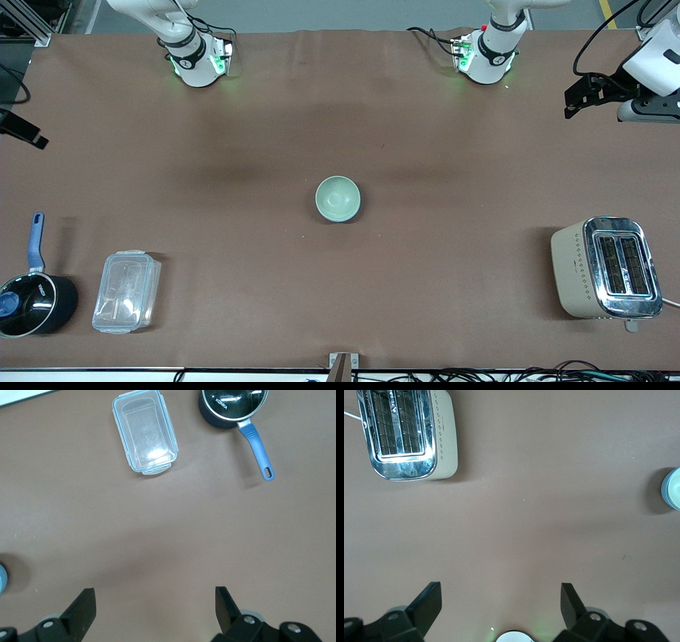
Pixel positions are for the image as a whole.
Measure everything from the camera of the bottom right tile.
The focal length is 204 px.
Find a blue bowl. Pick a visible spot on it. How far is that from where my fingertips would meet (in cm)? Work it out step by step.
Where the fingertips would meet: at (501, 595), depth ~ 16.4 cm
Blue bowl: at (663, 490), depth ~ 56.7 cm
Forward = object depth - fingertip depth = 56.7 - 16.4 = 40.3 cm
Right of the fingertips ~ 43.3 cm
Down from the fingertips ~ -14.0 cm
Distance = sqrt(forward**2 + right**2 + down**2) = sqrt(40.3**2 + 43.3**2 + (-14.0)**2) = 60.8 cm
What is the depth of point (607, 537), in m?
0.64
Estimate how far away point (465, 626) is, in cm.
72.0
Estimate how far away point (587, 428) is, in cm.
57.5
